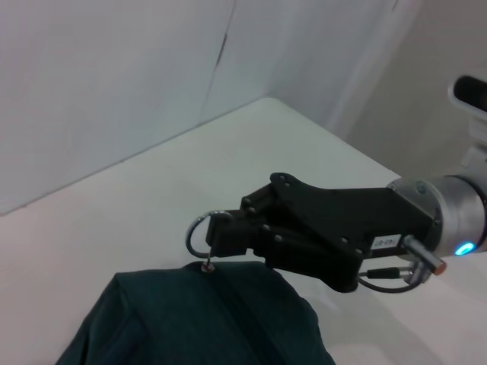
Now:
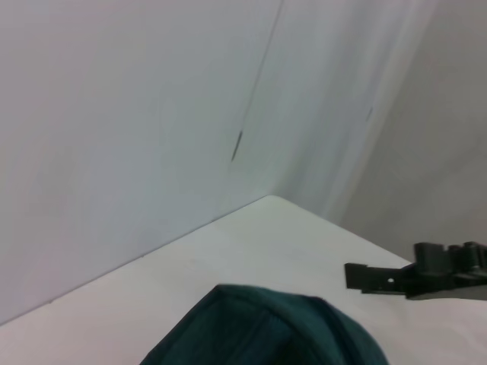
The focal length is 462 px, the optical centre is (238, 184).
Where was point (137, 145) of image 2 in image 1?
[96, 60]
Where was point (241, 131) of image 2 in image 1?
[225, 36]
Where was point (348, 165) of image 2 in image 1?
[368, 58]
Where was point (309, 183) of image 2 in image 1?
[316, 80]
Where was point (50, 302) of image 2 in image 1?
[23, 203]
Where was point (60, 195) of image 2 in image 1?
[14, 113]
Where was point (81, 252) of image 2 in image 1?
[49, 160]
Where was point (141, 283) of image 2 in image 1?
[113, 187]
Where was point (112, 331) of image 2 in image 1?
[78, 233]
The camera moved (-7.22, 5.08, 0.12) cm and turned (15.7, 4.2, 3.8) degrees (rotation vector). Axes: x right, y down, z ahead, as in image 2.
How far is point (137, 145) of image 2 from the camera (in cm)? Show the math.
Match in image 1: (96, 60)
Lens distortion: small
Corrected for the turn = (96, 60) rotated by (-15.7, -4.2, -3.8) degrees = (59, 199)
Disparity in x = 59 - 137 = -78 px
Pixels from centre = 59 - 238 = -179 px
Depth = (focal length * move right - pixels from centre * move ahead) / disparity = (462 * (-7.22) - (-179) * 0.12) / (-78) = (-3335.64 - (-21.48)) / (-78) = -3314.16 / (-78) = 42.5 cm
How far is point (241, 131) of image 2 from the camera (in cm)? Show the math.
Match in image 1: (225, 36)
Lens distortion: small
Corrected for the turn = (225, 36) rotated by (-15.7, -4.2, -3.8) degrees = (187, 169)
Disparity in x = 187 - 241 = -54 px
Pixels from centre = 187 - 238 = -51 px
Depth = (focal length * move right - pixels from centre * move ahead) / disparity = (462 * (-7.22) - (-51) * 0.12) / (-54) = (-3335.64 - (-6.12)) / (-54) = -3329.52 / (-54) = 61.7 cm
